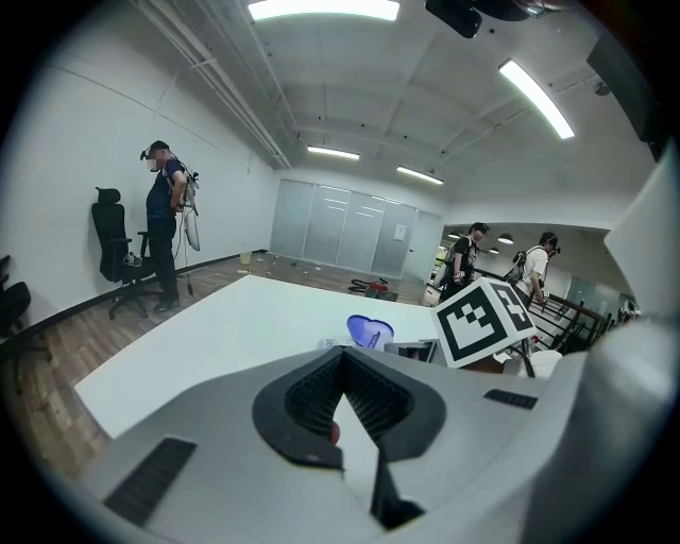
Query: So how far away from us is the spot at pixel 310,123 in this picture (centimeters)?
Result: Around 303.2 centimeters.
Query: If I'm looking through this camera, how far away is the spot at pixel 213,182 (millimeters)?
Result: Around 2150 millimeters.
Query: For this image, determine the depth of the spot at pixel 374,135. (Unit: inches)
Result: Around 122.0 inches.
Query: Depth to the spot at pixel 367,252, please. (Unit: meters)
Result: Around 4.750 meters.
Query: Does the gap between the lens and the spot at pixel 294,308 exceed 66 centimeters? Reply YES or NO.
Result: NO.
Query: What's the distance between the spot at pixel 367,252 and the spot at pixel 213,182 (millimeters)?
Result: Around 4100 millimeters.
